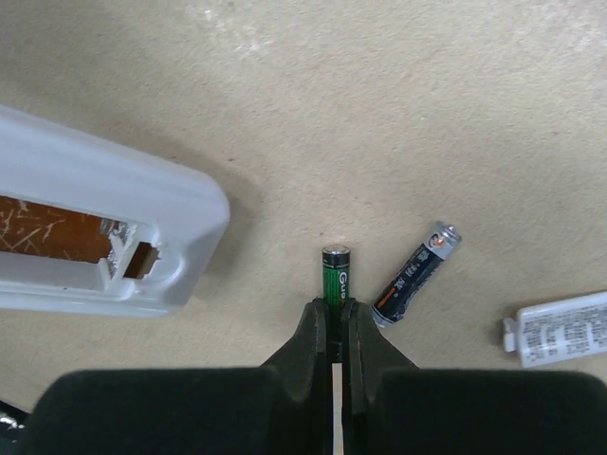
[INFO] the spot at pixel column 433, row 337 z distance from camera: 15.3 centimeters.
[INFO] depth to the spot at pixel column 347, row 18: 12.8 centimeters.
[INFO] viewer distance to the spot at pixel column 44, row 203: 9.9 centimeters.
[INFO] viewer distance to the spot at pixel column 135, row 97: 14.4 centimeters.
[INFO] depth diff the spot at pixel column 17, row 332 - the spot at pixel column 101, row 40: 3.5 centimeters.
[INFO] line length the spot at pixel column 44, row 203 to the spot at pixel column 316, row 284: 8.7 centimeters.
